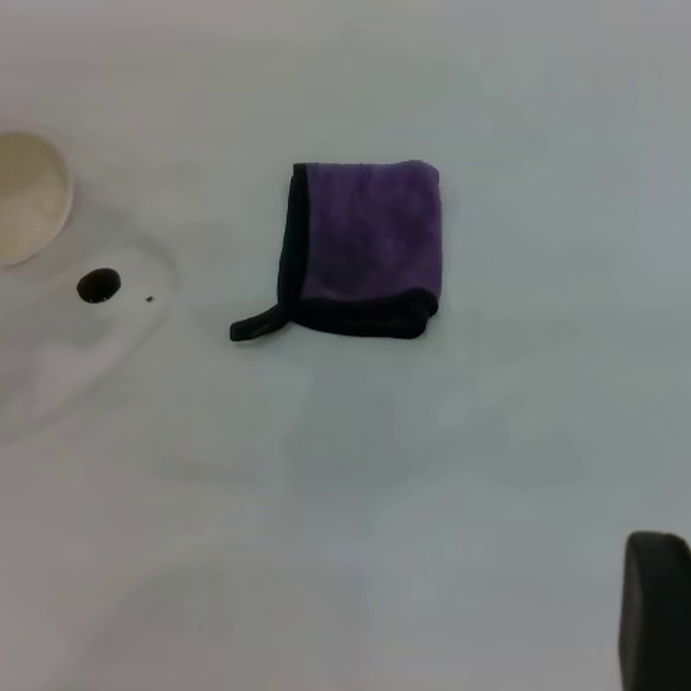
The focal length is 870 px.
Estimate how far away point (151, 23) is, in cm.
70.1
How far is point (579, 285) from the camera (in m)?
0.570
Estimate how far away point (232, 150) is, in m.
0.632
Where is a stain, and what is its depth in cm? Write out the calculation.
Position in the image: (98, 285)
Endpoints: (79, 296), (119, 276)
Size in the image = sqrt((119 - 79)^2 + (296 - 276)^2) = 45 px
Physical size ≈ 2.8 cm
Depth = focal length * physical size / size in the image = 870 * 2.8 / 45 = 54.1 cm
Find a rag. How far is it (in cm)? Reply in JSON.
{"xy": [364, 245], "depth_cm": 57.1}
